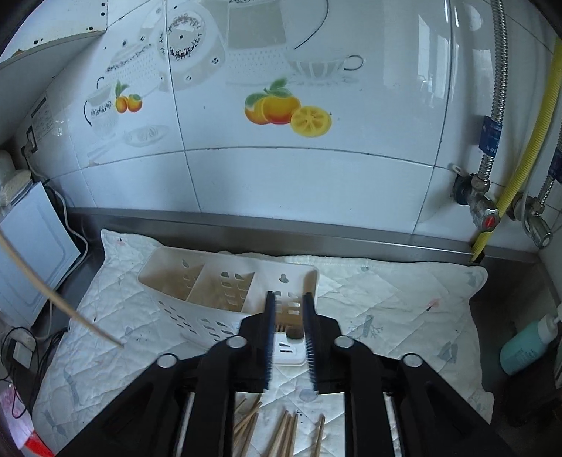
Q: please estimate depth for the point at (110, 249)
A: Approx. 16.8 in.
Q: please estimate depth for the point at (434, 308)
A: Approx. 11.9 in.
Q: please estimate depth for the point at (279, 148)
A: Approx. 10.4 in.
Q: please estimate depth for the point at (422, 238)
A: Approx. 11.2 in.
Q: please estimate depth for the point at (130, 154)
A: Approx. 12.2 in.
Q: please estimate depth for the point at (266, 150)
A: Approx. 10.6 in.
